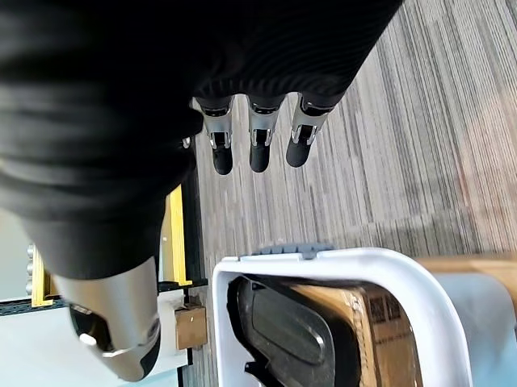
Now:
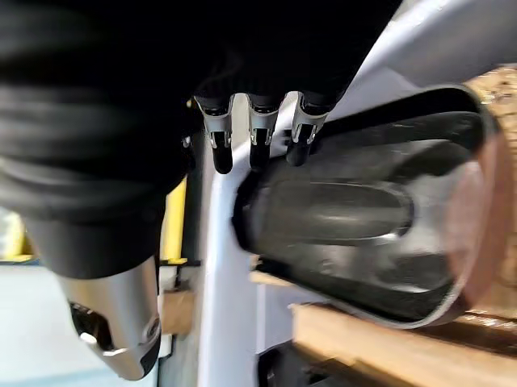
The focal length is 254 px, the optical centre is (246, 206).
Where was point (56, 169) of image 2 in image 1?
on the gripper
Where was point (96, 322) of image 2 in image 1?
on the gripper
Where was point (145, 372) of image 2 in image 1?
on the gripper
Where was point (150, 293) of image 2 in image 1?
on the gripper
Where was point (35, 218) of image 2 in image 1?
on the gripper
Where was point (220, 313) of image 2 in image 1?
[232, 369]
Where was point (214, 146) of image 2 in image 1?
on the gripper
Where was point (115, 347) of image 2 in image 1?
on the gripper
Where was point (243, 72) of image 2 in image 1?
on the gripper
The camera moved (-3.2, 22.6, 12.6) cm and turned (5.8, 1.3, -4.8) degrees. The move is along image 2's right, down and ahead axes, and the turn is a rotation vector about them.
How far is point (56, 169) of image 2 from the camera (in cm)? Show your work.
In image 1: it moves with the camera, so can't triangulate
Estimated depth ≈ 4.6 cm
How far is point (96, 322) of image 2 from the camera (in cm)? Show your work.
In image 1: it moves with the camera, so can't triangulate
Estimated depth ≈ 6.8 cm
